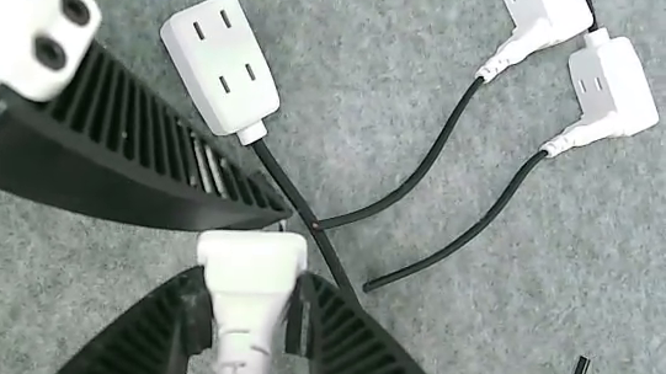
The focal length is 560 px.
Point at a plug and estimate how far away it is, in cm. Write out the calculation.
Pixel: (211, 41)
Edge pixels: (193, 6), (259, 138)
Apparent span = √((259 - 193)² + (138 - 6)²) = 148 px
True span ≈ 6.0 cm
Depth = focal length · true span / apparent span = 560 · 6.0 / 148 = 22.7 cm
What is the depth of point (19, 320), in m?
0.212
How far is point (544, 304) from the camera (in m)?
0.306
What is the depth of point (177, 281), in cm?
12.5
